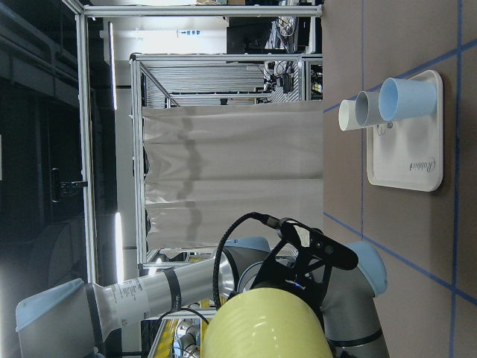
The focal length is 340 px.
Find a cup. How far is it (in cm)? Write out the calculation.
Pixel: (405, 98)
Opposite edges: (407, 80), (407, 118)
Span in the image = 118 - 80 = 38 px
True span ≈ 6.5 cm
Distance = focal length · true span / span in the image = 340 · 6.5 / 38 = 58.2 cm
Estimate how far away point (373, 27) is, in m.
0.876
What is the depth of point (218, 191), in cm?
194.2
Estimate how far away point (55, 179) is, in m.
1.266
